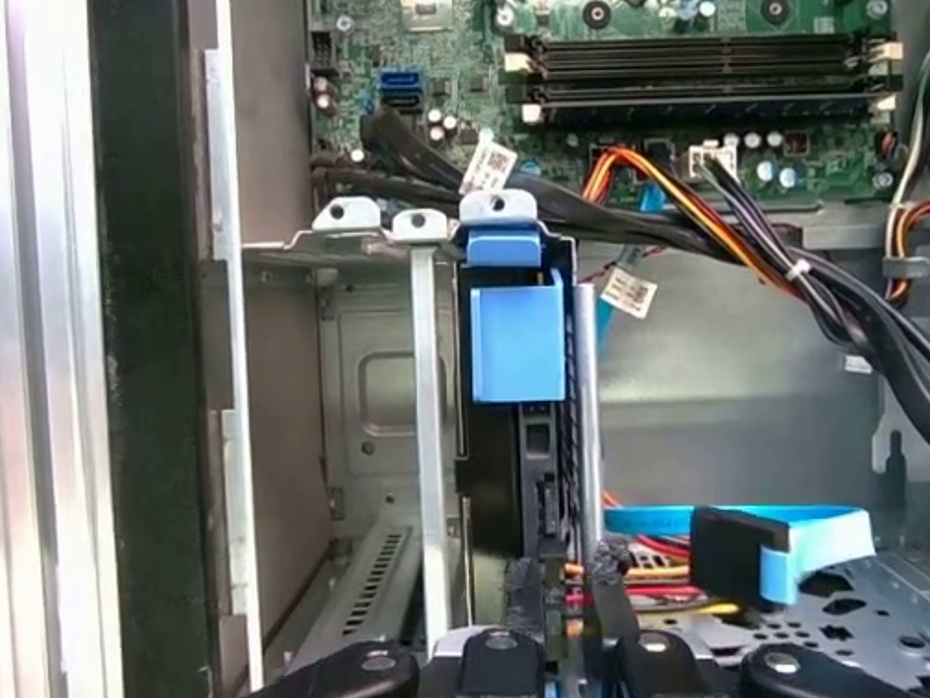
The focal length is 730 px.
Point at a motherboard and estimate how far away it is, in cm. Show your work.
Location: (681, 10)
Opposite edges: (310, 30), (890, 30)
Size in pixels = 890 - 310 = 580 px
Real size ≈ 24.1 cm
Depth = focal length × real size / size in pixels = 730 × 24.1 / 580 = 30.3 cm
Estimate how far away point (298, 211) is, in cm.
27.9
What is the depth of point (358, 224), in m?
0.164
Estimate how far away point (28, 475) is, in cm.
32.0
